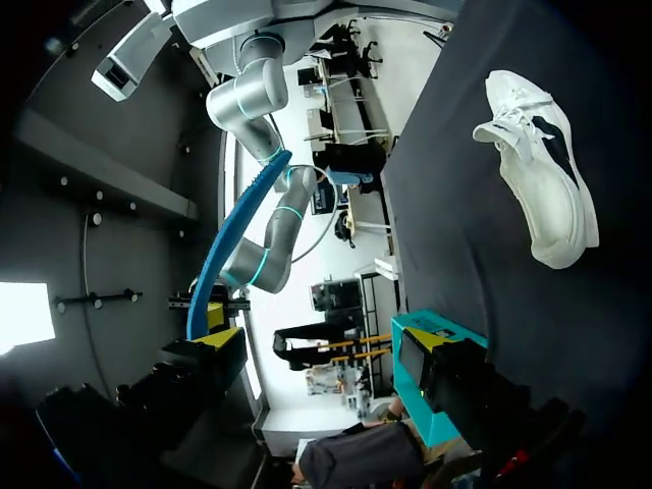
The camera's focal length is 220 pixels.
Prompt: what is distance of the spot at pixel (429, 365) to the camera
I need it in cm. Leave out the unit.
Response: 6.8

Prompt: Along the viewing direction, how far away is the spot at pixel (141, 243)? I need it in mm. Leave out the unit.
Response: 1928

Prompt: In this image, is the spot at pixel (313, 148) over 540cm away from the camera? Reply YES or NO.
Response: NO

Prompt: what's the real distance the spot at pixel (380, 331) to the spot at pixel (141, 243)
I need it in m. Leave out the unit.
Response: 3.600

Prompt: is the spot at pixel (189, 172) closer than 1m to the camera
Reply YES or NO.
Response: NO

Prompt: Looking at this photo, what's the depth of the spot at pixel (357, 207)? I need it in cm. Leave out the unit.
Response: 317.1

